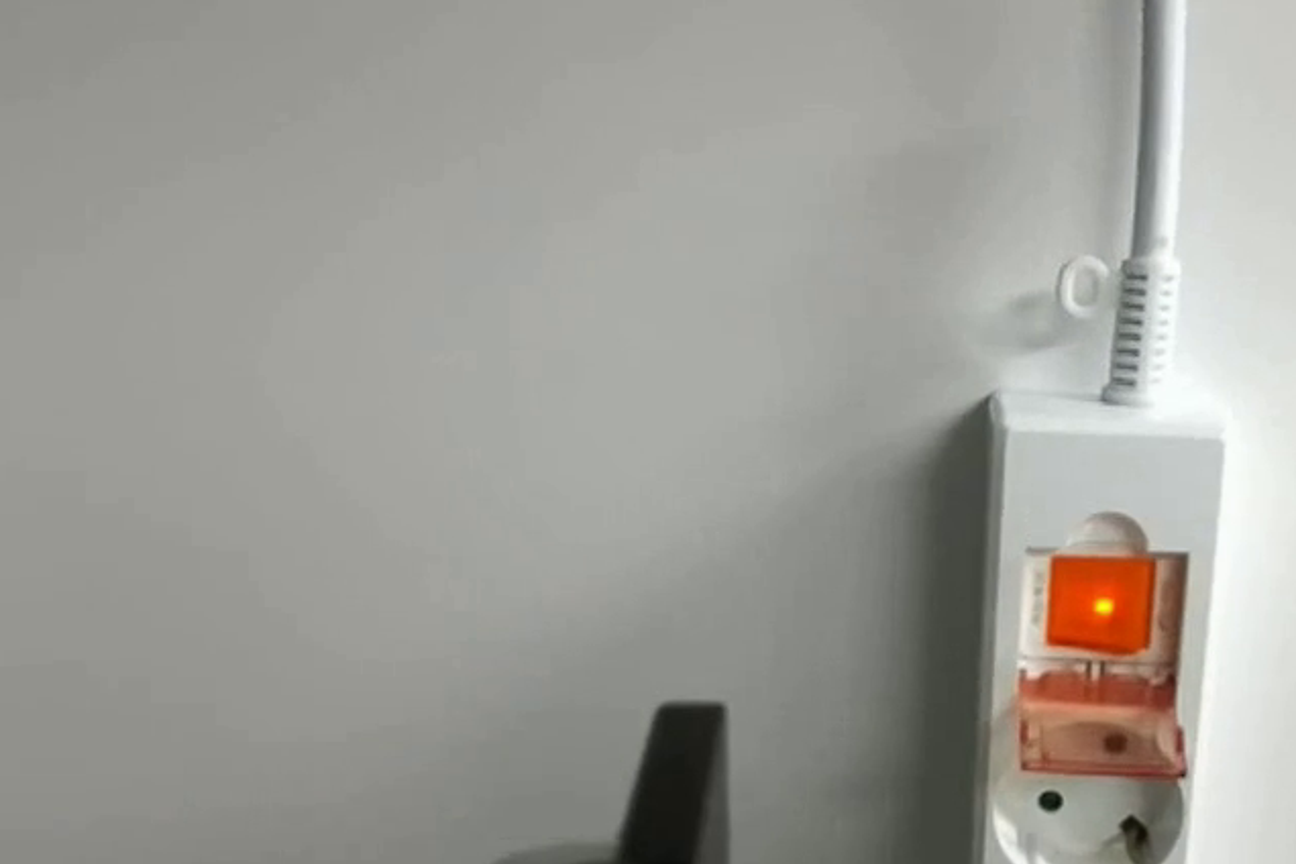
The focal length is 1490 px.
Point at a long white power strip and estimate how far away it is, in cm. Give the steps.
Position in the image: (1103, 469)
Edges: (984, 744), (1188, 753)
Apparent size = √((1188 − 984)² + (753 − 744)²) = 204 px
True size ≈ 4.2 cm
Distance from the camera = focal length × true size ÷ apparent size = 1490 × 4.2 ÷ 204 = 30.7 cm
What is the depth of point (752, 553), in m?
0.35
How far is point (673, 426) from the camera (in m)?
0.34
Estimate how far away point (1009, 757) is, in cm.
32.1
